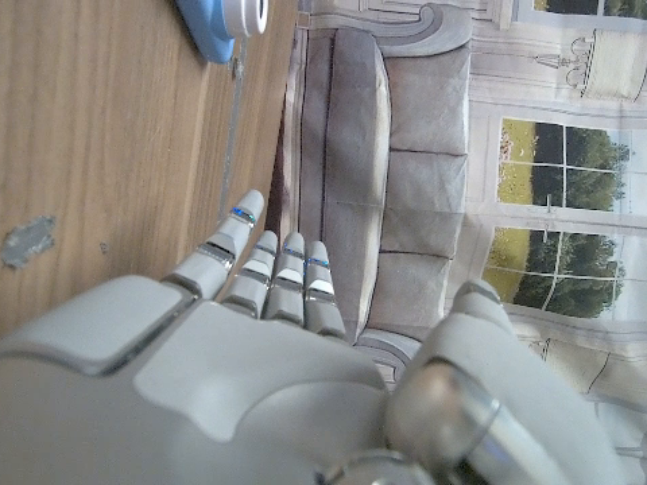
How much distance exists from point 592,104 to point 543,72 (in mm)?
113

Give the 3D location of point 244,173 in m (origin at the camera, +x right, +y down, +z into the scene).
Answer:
(-0.103, -0.084, 0.406)

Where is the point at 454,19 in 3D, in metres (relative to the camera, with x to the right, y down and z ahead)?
(0.251, -0.391, 0.568)

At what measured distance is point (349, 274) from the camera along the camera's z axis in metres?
0.617

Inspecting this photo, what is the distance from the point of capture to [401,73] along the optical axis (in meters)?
0.567

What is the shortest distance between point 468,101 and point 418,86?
0.324ft

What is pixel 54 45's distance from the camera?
127 millimetres

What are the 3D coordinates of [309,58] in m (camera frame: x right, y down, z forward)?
(-0.025, -0.324, 0.585)

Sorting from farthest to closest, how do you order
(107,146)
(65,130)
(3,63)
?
(107,146)
(65,130)
(3,63)

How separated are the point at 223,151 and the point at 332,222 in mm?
320

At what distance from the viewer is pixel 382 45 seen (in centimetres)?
57.2

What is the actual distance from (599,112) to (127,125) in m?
0.772

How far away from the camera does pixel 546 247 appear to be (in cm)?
54.9

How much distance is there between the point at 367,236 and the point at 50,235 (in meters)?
0.515

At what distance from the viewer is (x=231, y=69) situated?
308 mm

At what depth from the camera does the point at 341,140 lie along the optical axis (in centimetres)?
57.5

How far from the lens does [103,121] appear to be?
0.157m

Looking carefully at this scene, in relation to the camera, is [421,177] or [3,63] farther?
[421,177]

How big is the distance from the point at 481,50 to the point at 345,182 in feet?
1.135

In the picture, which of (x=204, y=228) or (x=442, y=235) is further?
(x=442, y=235)

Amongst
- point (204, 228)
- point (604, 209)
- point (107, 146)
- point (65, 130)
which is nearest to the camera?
point (65, 130)

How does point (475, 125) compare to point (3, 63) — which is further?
point (475, 125)

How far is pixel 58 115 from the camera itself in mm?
133
